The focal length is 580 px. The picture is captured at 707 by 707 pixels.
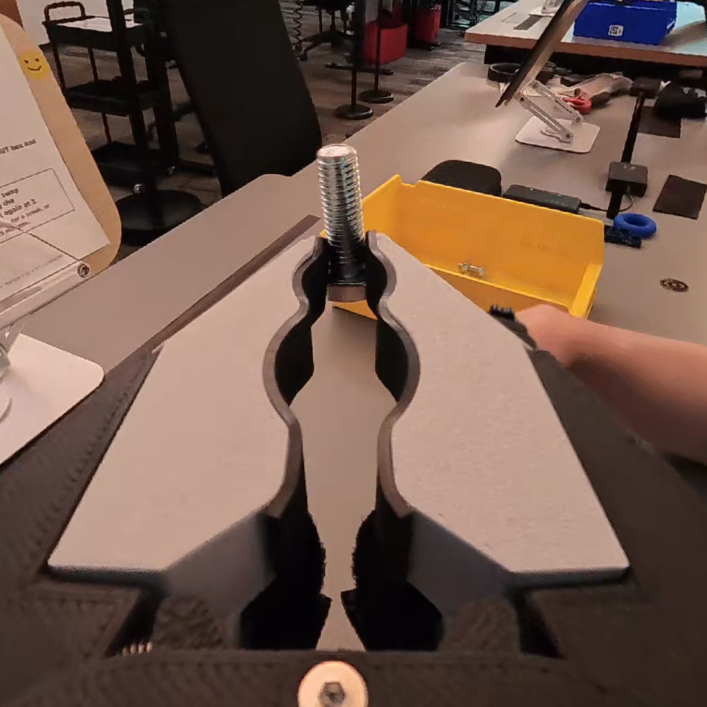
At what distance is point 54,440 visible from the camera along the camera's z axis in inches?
3.21

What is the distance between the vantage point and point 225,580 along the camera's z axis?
7.2 centimetres

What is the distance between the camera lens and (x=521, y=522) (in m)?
0.071

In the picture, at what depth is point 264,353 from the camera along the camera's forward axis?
9.6 cm

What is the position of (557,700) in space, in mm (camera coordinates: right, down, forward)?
(17, 29, 54)

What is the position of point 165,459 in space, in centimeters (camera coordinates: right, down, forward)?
(-2.5, 1.3, 7.9)

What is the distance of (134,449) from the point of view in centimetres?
8.0

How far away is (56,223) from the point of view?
0.502 m

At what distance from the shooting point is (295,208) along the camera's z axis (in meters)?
0.934

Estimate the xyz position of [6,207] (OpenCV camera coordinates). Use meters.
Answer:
(-0.285, -0.123, 0.467)

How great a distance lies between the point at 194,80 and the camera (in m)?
1.046

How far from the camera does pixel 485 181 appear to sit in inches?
40.88
